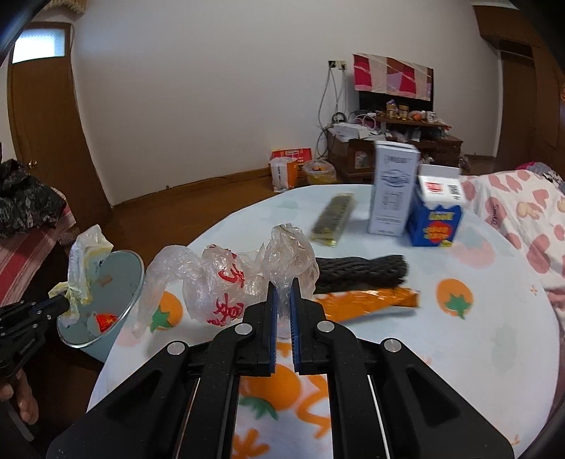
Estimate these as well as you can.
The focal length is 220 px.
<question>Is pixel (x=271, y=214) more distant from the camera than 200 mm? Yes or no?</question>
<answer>yes</answer>
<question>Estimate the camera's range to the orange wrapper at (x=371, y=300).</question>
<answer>196 mm</answer>
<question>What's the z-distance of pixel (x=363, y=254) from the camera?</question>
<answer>272 mm</answer>
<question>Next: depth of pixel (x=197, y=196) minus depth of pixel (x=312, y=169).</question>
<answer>273 mm</answer>
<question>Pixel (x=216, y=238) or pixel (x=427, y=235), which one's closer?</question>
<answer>pixel (x=427, y=235)</answer>
